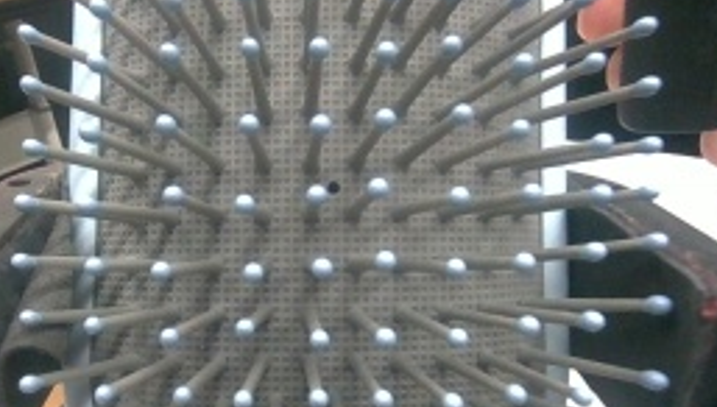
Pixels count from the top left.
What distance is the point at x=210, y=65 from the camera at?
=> Approximately 10.0 centimeters.
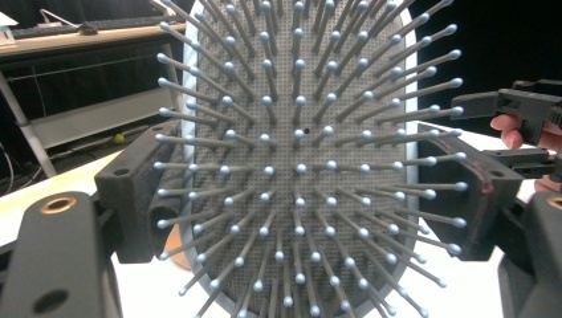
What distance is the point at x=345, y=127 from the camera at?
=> Approximately 10.5 centimeters.
